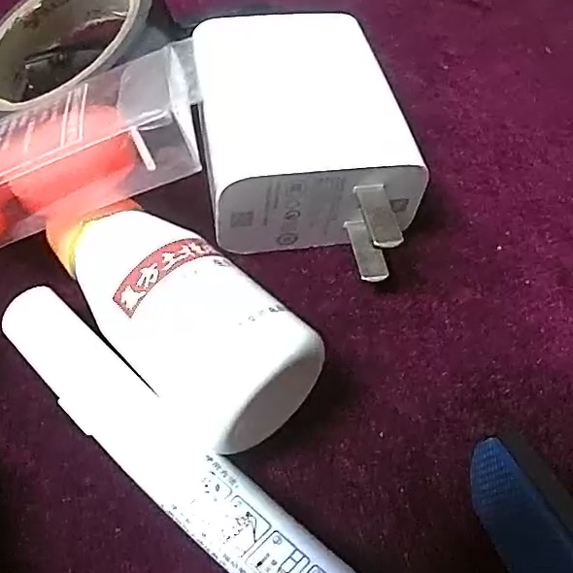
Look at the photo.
If both were identical tools, which would look larger to this wrist camera, the white glue bottle near 199,329 or the tape roll?
A. the tape roll
B. the white glue bottle
-> B.
Between the white plug adapter and the tape roll, which would max() with key set to pixel x return, the white plug adapter or the tape roll?
A. the white plug adapter
B. the tape roll
-> A.
Moving leftward in the image from the long white tube, is the gripper heading toward or away from the white glue bottle near 199,329?
A. away from
B. toward
-> B.
If the camera's near clipping plane were pushed steadily outward, which of the tape roll or the white glue bottle near 199,329 would get clipped first?
A. the tape roll
B. the white glue bottle
-> B.
Which border of the image, right or left, is farther from the tape roll?
A. left
B. right
-> B.
If y grows downward from the top of the photo, does the tape roll have a bigger y than the white glue bottle near 199,329?
A. no
B. yes
-> A.
